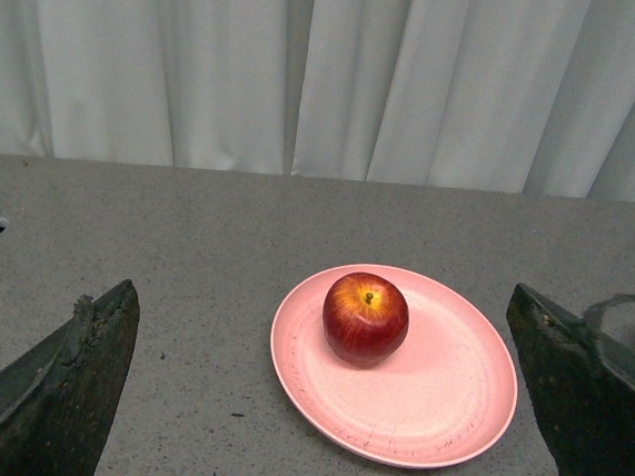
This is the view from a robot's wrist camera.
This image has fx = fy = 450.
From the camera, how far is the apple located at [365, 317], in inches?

~15.3in

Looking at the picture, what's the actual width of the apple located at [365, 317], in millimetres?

~78mm

